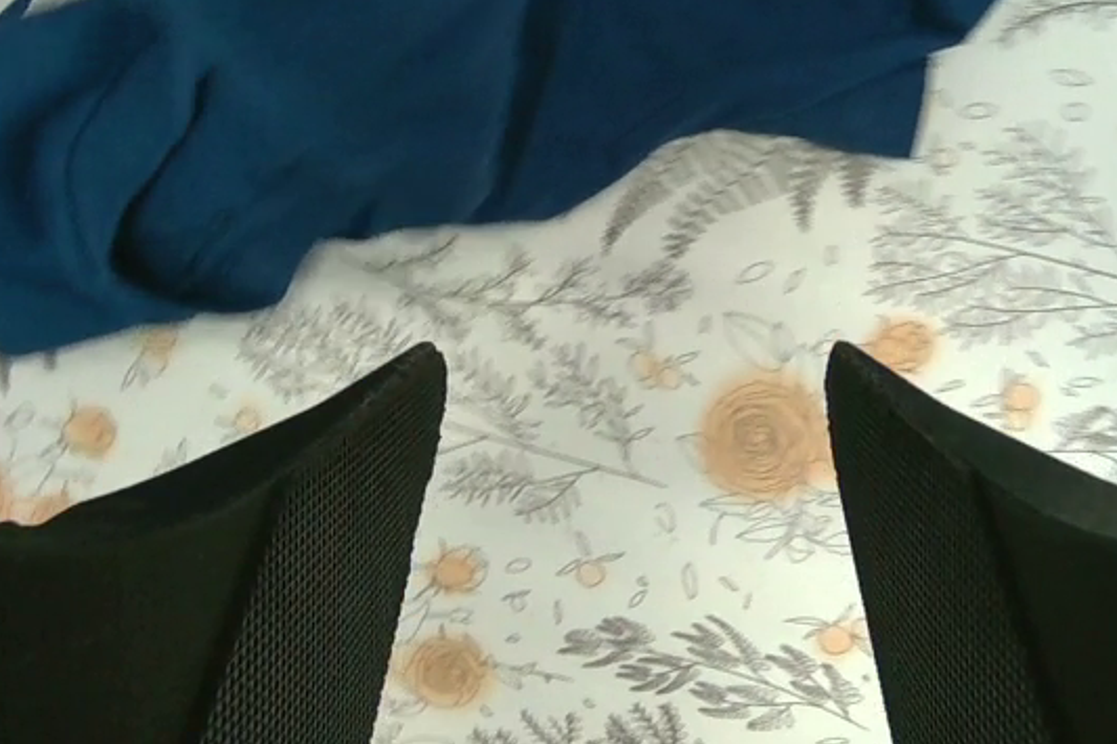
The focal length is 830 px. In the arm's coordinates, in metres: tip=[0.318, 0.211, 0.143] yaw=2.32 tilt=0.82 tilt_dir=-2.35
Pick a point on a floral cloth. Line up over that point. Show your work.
Floral cloth: pixel (1084, 267)
Going straight down, the gripper lands at: (656, 290)
Offset right in the image: about 0.143 m
Offset up in the image: about 0.009 m
Image right, in the arm's axes = (cos(yaw), sin(yaw)) = (cos(2.32), sin(2.32)) = (-0.681, 0.732)
Image up, in the arm's axes = (-sin(yaw), cos(yaw)) = (-0.732, -0.681)
Move = offset right * image right + offset up * image up = 0.143 * (-0.681, 0.732) + 0.009 * (-0.732, -0.681) = (-0.104, 0.099) m
New position = tip + move = (0.318, 0.211) + (-0.104, 0.099) = (0.214, 0.310) m
Length of the move = sqrt((-0.104)^2 + 0.099^2) = 0.144 m
Lined up before moving (within 0.02 m)? 0.144 >= 0.02, so no
